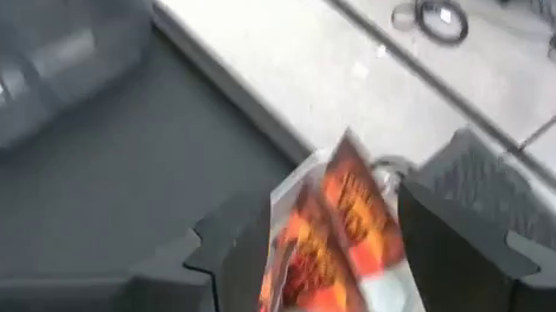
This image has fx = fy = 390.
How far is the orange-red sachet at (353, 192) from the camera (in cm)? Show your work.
Real size: about 8.0 cm
Edge pixels: (336, 149), (384, 268)
Apparent size = sqrt((384 - 336)^2 + (268 - 149)^2) = 128 px
Distance from the camera = focal length * real size / apparent size = 390 * 8.0 / 128 = 24.4 cm
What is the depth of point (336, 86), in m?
1.535
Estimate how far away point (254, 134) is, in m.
0.362
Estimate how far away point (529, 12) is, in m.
2.129
